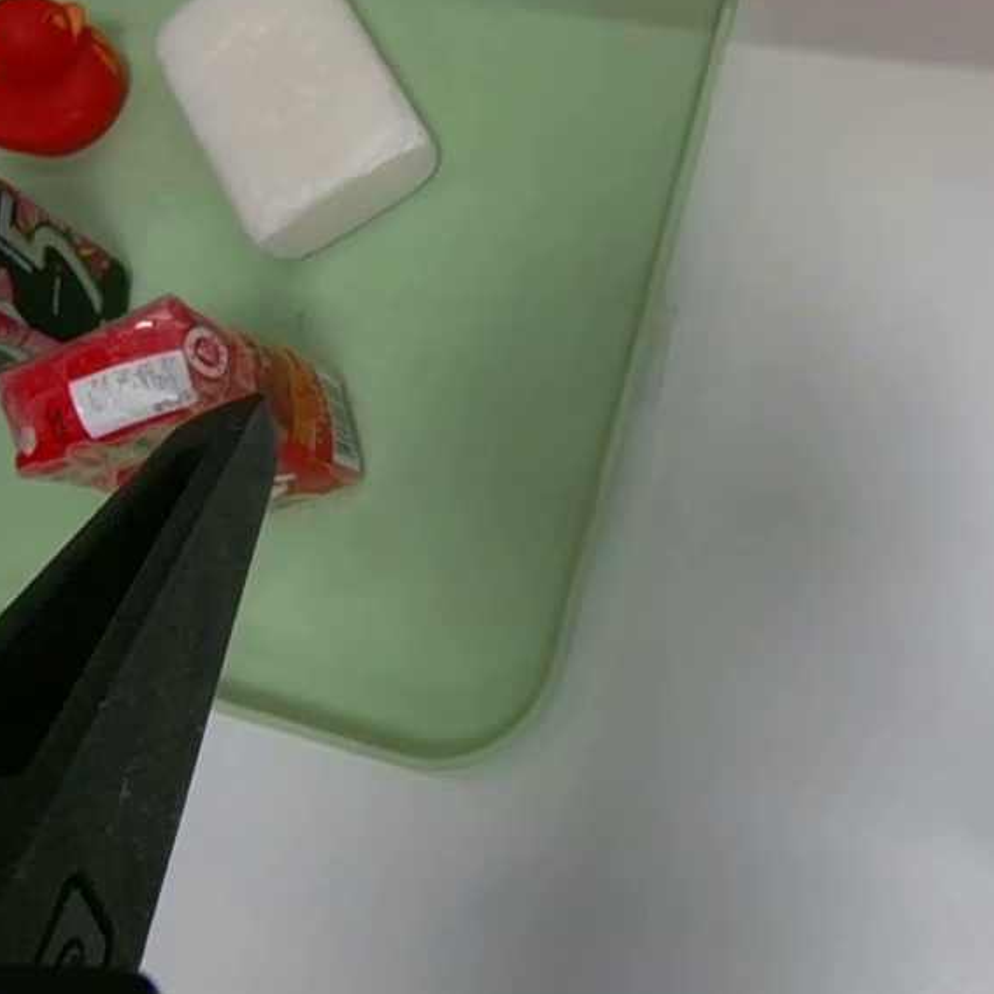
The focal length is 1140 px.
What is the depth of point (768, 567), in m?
0.304
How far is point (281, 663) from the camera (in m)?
0.322
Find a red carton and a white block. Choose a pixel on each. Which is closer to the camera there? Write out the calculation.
Red carton: at (163, 363), depth: about 24.4 cm
White block: at (281, 79), depth: about 33.3 cm
Depths: 24.4 < 33.3
Closer: red carton
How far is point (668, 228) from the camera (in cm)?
32.6
